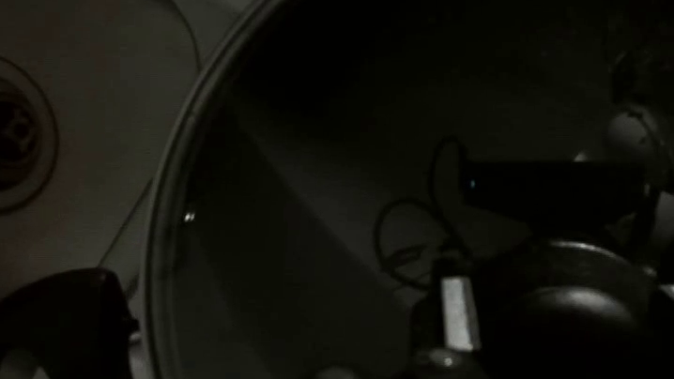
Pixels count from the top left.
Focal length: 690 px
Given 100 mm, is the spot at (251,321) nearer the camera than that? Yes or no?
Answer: no
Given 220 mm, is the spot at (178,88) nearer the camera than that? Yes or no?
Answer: no
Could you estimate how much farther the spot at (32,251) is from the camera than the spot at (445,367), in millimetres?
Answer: The range offset of the spot at (32,251) beyond the spot at (445,367) is 439 mm.
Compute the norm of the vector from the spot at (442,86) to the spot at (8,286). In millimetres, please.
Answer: The Euclidean distance from the spot at (442,86) to the spot at (8,286) measures 455 mm.
